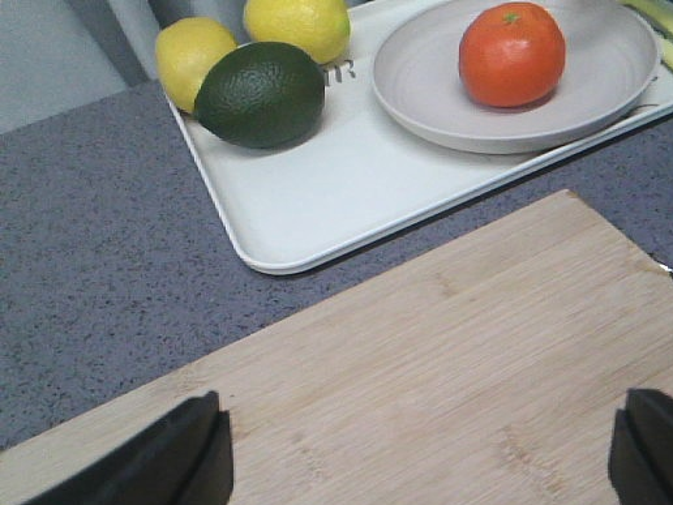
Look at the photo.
**For moving the tray at (303, 205) to the plate at (613, 51), state the direction in the image: up or down.**
up

**what vertical direction in the picture gets the gripper away from the orange at (511, 51), down or up?**
down

**Is the cutting board at (421, 418) at a distance of at most 16 inches from the gripper's fingertips, in a straight line? (yes/no)**
yes

**In this frame, does nudging the tray at (303, 205) right put more distance between it and the gripper? (yes/no)**
no

**Without moving the gripper, would the orange at (511, 51) need to be moved left to get in line with it? (yes/no)**
yes

**As pictured, is the plate at (613, 51) to the right or the left of the gripper fingers?**
right

**The cutting board at (421, 418) is the goal; which way does the plate at (613, 51) move relative to the camera: farther or closer?**
closer

**If the gripper travels 5.7 inches the way it's pointing, do its fingertips stop short of the point level with the orange at (511, 51)? (yes/no)**
yes

